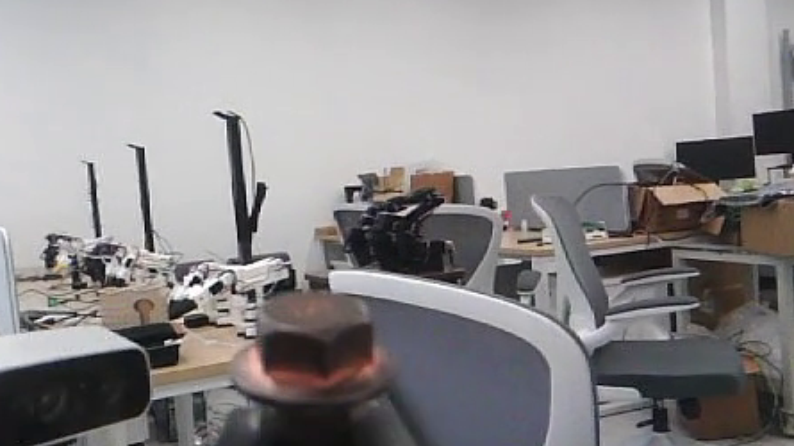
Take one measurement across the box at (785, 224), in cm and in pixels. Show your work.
Real size ≈ 20.5 cm
Edges: (785, 200), (785, 256)
Size in the image = 256 − 200 = 56 px
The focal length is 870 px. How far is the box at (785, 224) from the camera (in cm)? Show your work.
Distance from the camera = focal length × real size / size in the image = 870 × 20.5 / 56 = 318.5 cm
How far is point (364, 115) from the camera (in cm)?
536.7
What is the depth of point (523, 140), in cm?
576.2
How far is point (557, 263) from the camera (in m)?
2.946
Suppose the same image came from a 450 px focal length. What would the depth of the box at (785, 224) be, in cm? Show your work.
Distance from the camera = focal length × real size / size in the image = 450 × 20.5 / 56 = 164.7 cm
